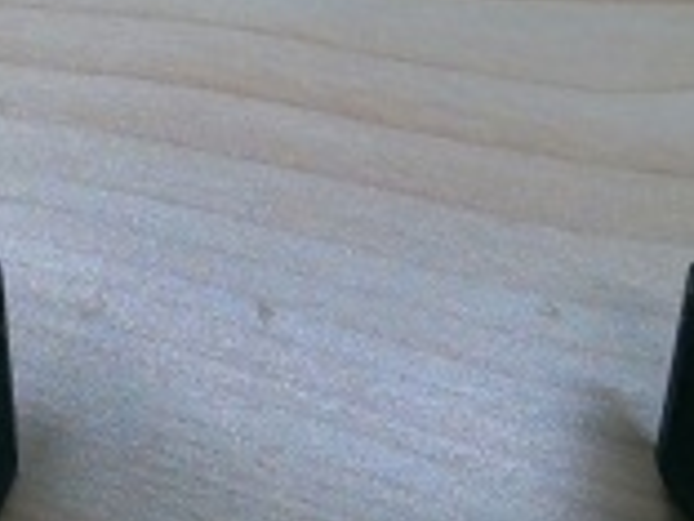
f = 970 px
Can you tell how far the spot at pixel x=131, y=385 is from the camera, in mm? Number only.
105
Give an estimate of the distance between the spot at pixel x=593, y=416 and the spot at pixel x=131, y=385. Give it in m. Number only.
0.051
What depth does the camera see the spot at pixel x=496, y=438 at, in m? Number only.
0.106
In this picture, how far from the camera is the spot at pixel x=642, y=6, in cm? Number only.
14.0
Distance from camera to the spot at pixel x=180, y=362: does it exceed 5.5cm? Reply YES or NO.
YES
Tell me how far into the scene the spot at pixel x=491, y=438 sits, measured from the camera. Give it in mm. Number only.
106
